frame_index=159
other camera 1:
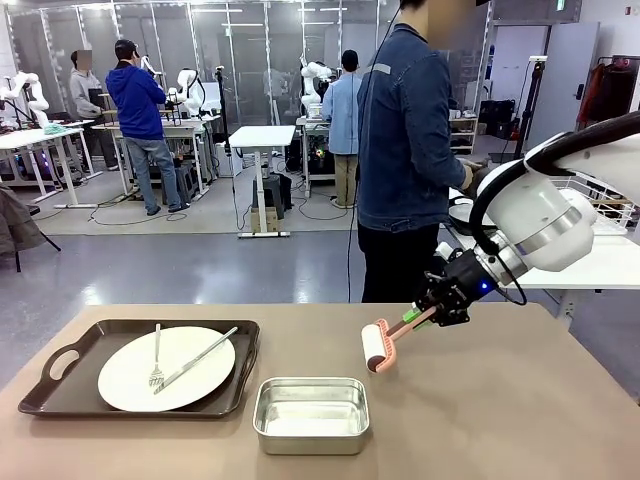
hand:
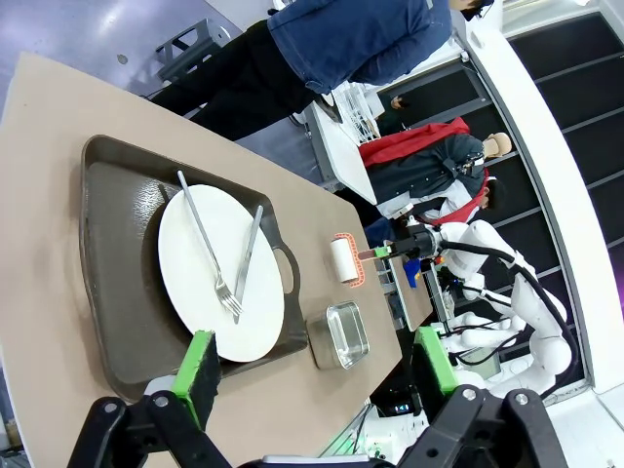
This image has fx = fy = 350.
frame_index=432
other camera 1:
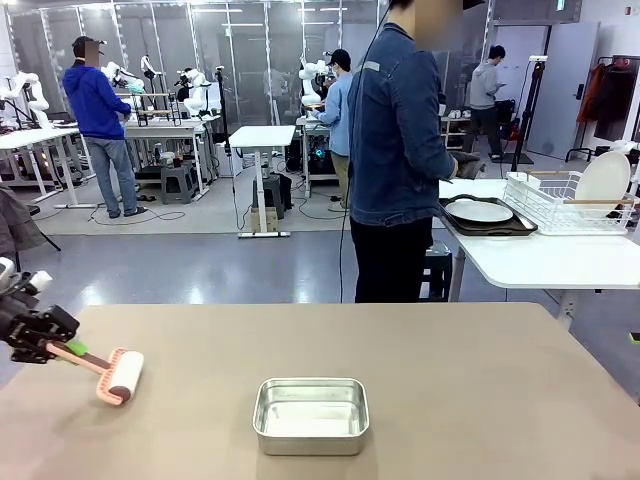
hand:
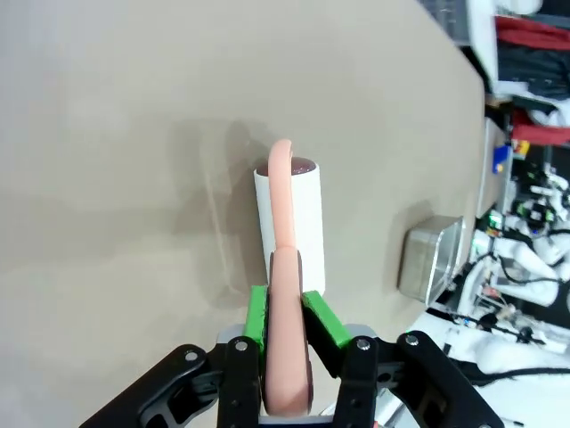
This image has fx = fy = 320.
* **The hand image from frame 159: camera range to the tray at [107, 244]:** 0.34 meters
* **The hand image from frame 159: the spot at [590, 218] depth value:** 3.49 meters
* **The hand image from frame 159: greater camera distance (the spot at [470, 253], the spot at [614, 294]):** The spot at [614, 294]
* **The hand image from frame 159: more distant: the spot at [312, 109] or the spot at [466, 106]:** The spot at [466, 106]
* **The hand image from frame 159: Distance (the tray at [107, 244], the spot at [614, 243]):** 5.06 meters
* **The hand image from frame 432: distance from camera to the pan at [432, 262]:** 0.43 meters
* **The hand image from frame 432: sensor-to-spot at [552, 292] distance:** 2.90 meters
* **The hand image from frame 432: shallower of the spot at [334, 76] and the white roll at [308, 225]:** The white roll at [308, 225]
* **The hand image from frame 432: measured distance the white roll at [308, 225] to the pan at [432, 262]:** 0.30 meters
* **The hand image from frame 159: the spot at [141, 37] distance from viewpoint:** 1.63 meters
